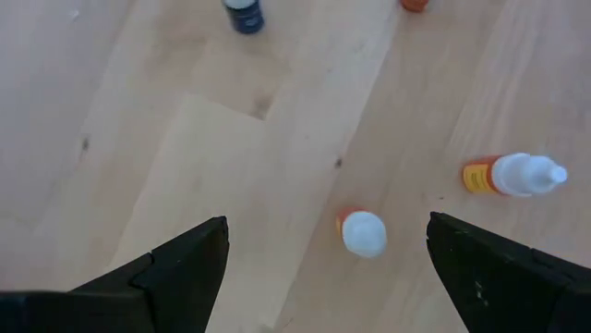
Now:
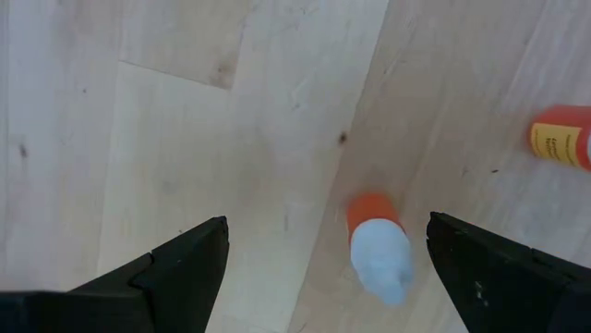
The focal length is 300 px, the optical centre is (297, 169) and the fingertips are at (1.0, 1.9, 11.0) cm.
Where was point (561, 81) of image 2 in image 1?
[482, 137]
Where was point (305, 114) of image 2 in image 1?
[313, 143]
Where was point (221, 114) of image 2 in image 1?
[253, 136]
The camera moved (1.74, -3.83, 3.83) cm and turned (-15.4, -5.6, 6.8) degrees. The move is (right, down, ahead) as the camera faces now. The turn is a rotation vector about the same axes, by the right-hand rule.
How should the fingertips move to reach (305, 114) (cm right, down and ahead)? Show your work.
Same point in image 1: (313, 143)
Lens distortion: small
Corrected for the turn = (313, 143) rotated by (15.4, 5.6, -6.8) degrees = (336, 53)
Disparity in y = 53 - 114 = -61 px
Pixels from centre = 53 - 169 = -116 px
Depth = (focal length * move down - pixels from centre * move ahead) / disparity = (300 * (-3.83) - (-116) * 3.83) / (-61) = (-1149 - (-444.28)) / (-61) = -704.72 / (-61) = 11.6 cm
Right of the camera = (x - centre x) * depth / focal length = (305 - 297) * 11.6 / 300 = 0.3 cm
Down from the camera = (y - centre y) * depth / focal length = (114 - 169) * 11.6 / 300 = -2.1 cm
From the fingertips = (right, down, depth) - fingertips = (0.3, -2.1, 11.6) - (1.0, 1.9, 11.0) = (-0.7, -4.0, 0.6) cm
Is that point where the fingertips would close? no
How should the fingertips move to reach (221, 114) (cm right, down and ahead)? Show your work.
Same point in image 1: (253, 136)
Lens distortion: small
Corrected for the turn = (253, 136) rotated by (15.4, 5.6, -6.8) degrees = (272, 55)
Disparity in y = 55 - 114 = -59 px
Pixels from centre = 55 - 169 = -114 px
Depth = (focal length * move down - pixels from centre * move ahead) / disparity = (300 * (-3.83) - (-114) * 3.83) / (-59) = (-1149 - (-436.62)) / (-59) = -712.38 / (-59) = 12.1 cm
Right of the camera = (x - centre x) * depth / focal length = (221 - 297) * 12.1 / 300 = -3.1 cm
Down from the camera = (y - centre y) * depth / focal length = (114 - 169) * 12.1 / 300 = -2.2 cm
From the fingertips = (right, down, depth) - fingertips = (-3.1, -2.2, 12.1) - (1.0, 1.9, 11.0) = (-4.1, -4.1, 1.1) cm
Is that point where the fingertips would close? no
